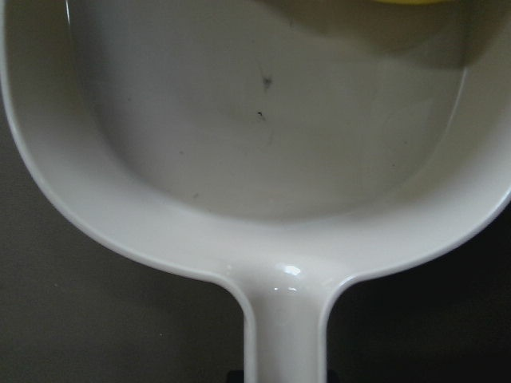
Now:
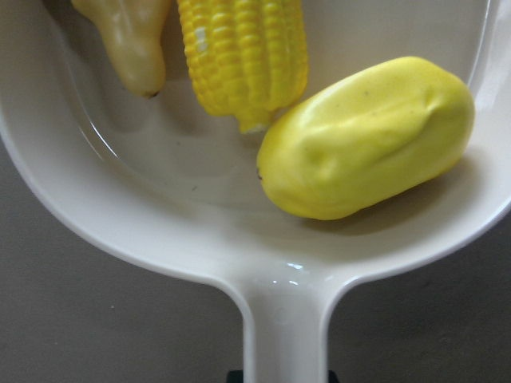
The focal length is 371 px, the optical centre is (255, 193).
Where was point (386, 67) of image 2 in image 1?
out of view
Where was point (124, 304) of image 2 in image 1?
hidden
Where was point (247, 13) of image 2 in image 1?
out of view
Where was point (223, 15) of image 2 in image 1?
out of view
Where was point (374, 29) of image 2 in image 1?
out of view
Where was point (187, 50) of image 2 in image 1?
out of view
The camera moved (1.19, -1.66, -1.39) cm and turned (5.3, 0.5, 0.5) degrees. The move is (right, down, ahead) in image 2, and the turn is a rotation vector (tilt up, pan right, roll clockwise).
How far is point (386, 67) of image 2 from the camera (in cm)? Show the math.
In image 1: out of view, so can't triangulate
Depth: about 14.0 cm
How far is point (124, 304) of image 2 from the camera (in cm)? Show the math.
In image 1: hidden, so can't triangulate
Depth: about 20.1 cm
